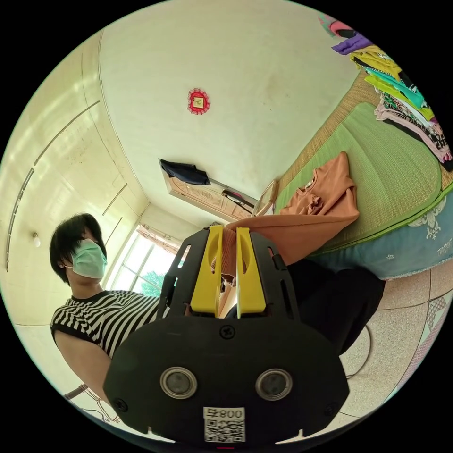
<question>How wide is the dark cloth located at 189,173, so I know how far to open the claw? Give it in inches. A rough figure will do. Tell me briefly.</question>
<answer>The dark cloth located at 189,173 measures 10 in across.</answer>
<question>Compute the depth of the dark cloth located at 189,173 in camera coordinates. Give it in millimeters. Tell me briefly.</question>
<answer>From the viewpoint of this photo, the dark cloth located at 189,173 is 1643 mm away.</answer>
